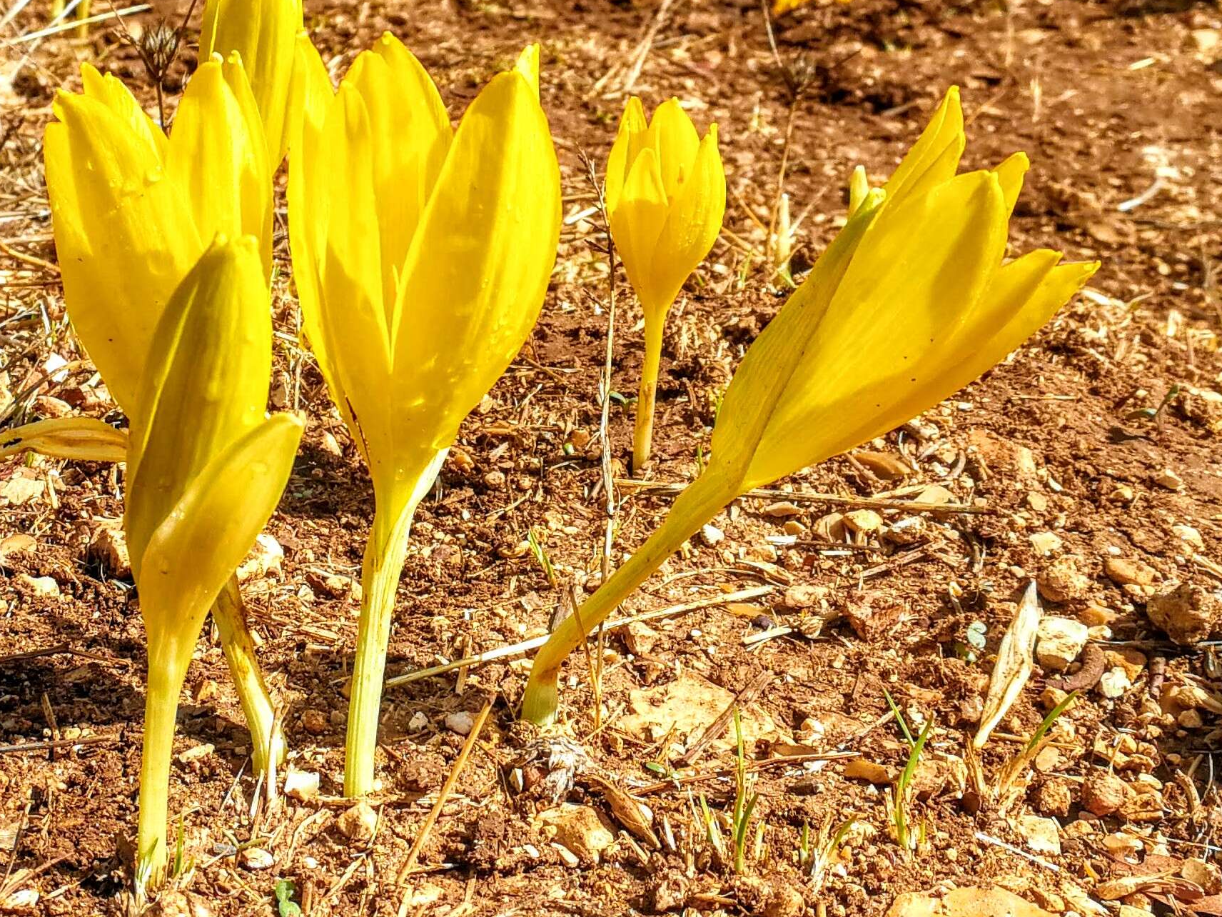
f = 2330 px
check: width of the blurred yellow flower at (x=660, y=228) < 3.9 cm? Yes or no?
yes
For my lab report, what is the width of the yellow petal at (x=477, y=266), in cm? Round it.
approximately 2 cm
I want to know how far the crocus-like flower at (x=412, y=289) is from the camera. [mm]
approximately 299 mm
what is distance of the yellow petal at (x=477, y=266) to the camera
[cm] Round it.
approximately 30 cm
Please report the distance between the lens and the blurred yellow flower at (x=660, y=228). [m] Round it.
approximately 0.40 m
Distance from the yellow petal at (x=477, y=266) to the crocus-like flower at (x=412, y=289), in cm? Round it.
approximately 1 cm
